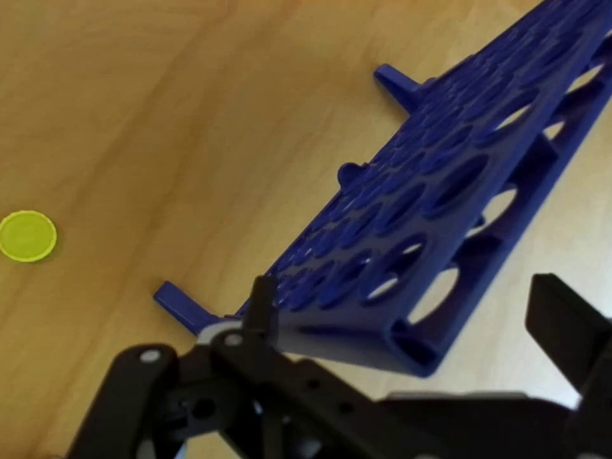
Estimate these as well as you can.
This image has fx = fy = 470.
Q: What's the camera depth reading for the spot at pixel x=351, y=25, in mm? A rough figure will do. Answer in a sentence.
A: The estimated depth of the spot at pixel x=351, y=25 from the camera is 401 millimetres.
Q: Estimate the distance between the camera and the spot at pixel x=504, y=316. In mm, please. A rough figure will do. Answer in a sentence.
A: The distance from the camera to the spot at pixel x=504, y=316 is 428 millimetres.
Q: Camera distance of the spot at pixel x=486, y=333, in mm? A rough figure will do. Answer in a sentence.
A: Relative to the camera, the spot at pixel x=486, y=333 sits at a depth of 418 millimetres.
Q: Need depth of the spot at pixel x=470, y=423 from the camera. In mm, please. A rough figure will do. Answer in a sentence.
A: The scene depth at the spot at pixel x=470, y=423 is 88 millimetres.
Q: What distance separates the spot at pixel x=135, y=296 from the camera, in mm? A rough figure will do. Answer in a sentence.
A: In camera coordinates, the spot at pixel x=135, y=296 has a depth of 305 millimetres.
